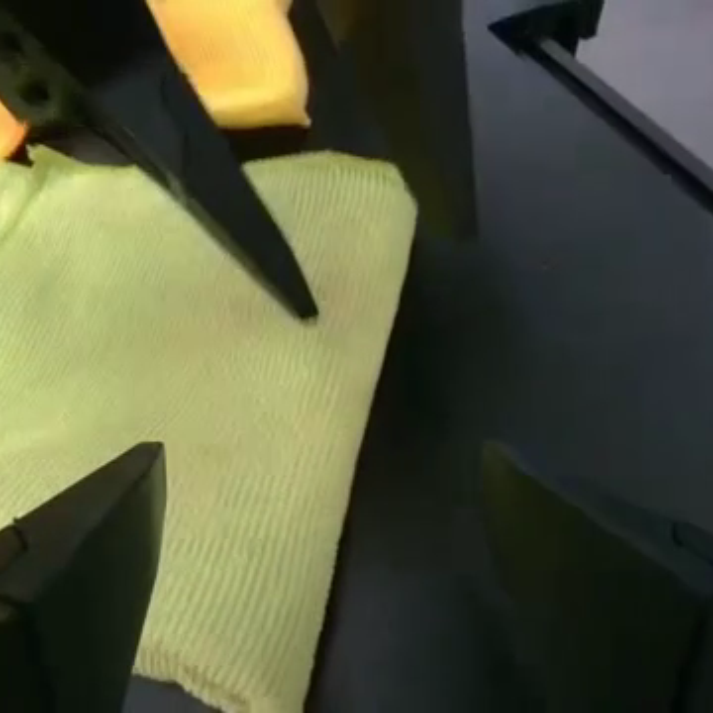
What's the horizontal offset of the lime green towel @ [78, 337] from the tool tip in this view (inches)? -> left: 2.6 in
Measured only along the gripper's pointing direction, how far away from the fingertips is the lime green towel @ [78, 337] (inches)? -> 3.4 in
